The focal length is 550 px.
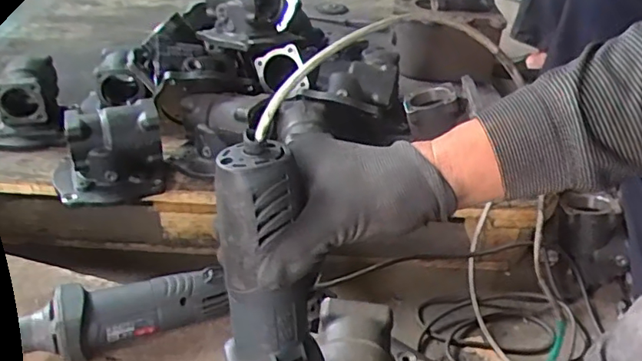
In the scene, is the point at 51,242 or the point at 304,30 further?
the point at 304,30

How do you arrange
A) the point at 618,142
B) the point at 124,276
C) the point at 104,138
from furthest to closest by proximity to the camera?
the point at 124,276
the point at 104,138
the point at 618,142

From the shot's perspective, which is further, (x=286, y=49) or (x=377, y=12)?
(x=377, y=12)

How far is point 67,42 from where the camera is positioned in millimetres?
1289

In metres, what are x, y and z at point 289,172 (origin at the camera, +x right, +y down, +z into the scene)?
(-0.019, -0.005, 0.340)

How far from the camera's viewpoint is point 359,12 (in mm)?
1531

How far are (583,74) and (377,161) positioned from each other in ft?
0.451

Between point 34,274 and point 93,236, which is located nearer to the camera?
point 34,274

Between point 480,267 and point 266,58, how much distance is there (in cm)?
47.7

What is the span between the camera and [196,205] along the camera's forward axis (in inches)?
31.89

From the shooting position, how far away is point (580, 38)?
1041mm

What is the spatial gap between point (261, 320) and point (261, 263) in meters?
0.050

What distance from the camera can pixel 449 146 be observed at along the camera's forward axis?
35.4cm

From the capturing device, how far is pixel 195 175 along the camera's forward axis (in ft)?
2.652

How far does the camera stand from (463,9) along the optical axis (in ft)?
3.692

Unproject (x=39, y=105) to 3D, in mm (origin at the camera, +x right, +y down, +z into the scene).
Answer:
(-444, -118, 866)

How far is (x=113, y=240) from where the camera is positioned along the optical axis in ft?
2.833

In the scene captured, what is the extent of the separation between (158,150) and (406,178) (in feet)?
1.689

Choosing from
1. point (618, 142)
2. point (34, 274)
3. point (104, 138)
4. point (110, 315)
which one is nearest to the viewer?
point (618, 142)

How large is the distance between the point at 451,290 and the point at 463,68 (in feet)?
1.728

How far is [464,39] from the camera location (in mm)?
1141

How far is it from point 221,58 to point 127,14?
29.55 inches

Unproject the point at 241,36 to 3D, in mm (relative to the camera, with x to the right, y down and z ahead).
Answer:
(-126, -228, 868)
